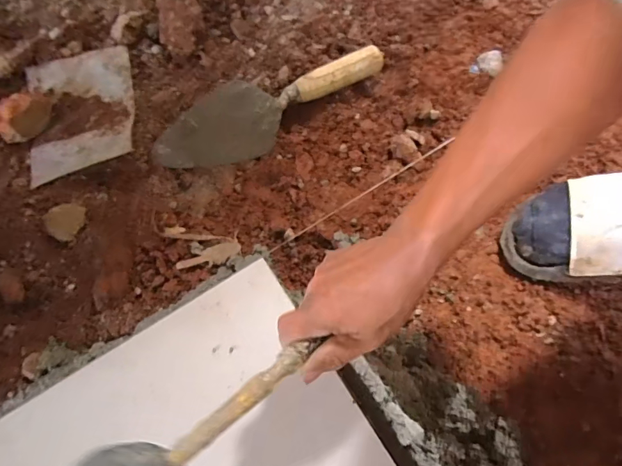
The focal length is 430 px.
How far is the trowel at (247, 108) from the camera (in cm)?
52.6
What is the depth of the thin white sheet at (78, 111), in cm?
55.7
